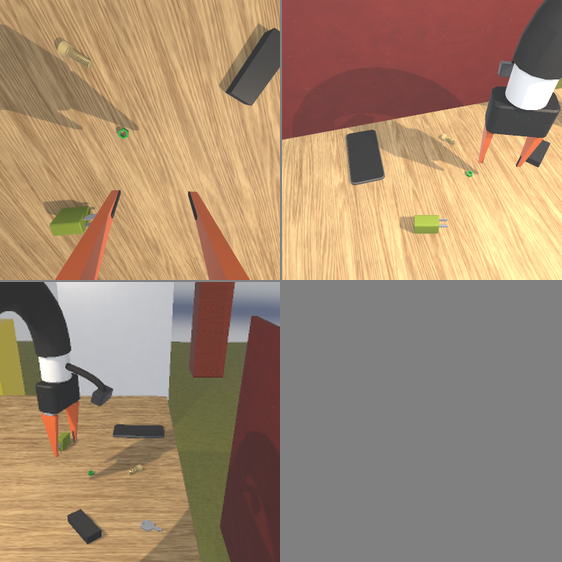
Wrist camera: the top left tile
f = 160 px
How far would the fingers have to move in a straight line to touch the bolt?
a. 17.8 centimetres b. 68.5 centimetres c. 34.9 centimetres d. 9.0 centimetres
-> a
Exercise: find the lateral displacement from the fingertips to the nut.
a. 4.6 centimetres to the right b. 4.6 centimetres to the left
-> b
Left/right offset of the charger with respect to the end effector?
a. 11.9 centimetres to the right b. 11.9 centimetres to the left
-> b
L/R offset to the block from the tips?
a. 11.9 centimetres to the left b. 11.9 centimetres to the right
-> b
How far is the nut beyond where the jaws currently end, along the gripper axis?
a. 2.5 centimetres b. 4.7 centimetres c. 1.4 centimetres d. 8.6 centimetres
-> d
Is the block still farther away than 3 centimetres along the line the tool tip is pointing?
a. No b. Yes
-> b
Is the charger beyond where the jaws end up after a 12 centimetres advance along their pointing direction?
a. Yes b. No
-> b
